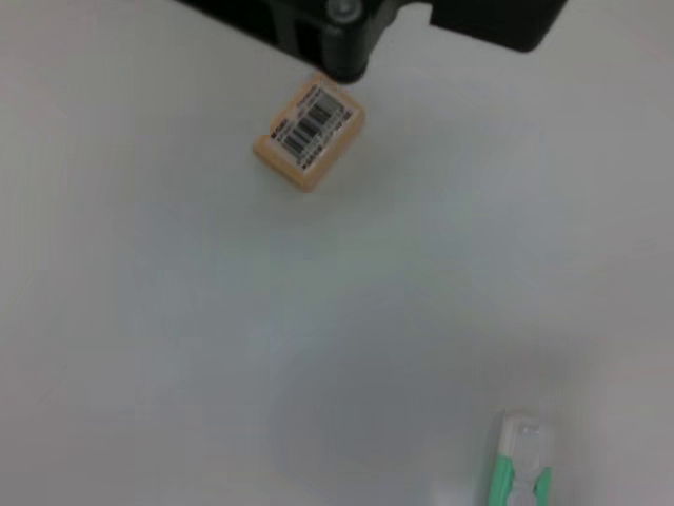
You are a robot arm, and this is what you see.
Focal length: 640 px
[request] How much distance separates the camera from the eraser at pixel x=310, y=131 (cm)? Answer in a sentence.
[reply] The camera is 19.8 cm from the eraser at pixel x=310, y=131.
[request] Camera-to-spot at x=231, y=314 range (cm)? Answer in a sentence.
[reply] Its depth is about 20.1 cm.
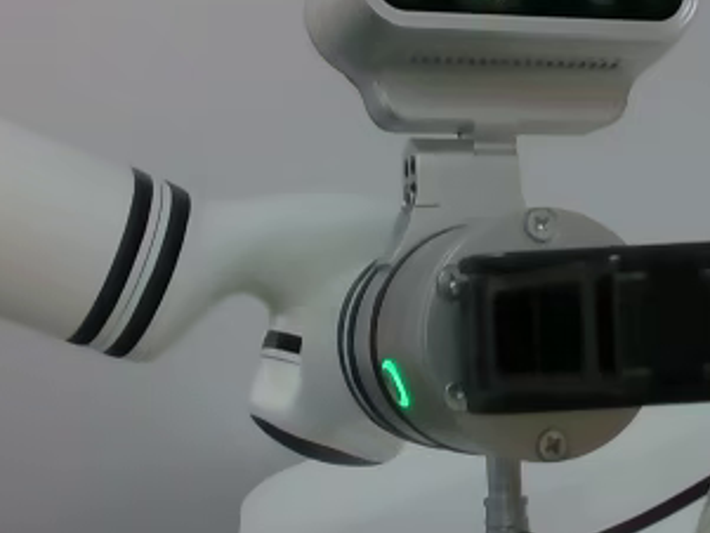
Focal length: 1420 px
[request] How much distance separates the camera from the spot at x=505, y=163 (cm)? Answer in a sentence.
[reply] The camera is 36.4 cm from the spot at x=505, y=163.
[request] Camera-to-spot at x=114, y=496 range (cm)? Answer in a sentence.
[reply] Its depth is about 86.7 cm.
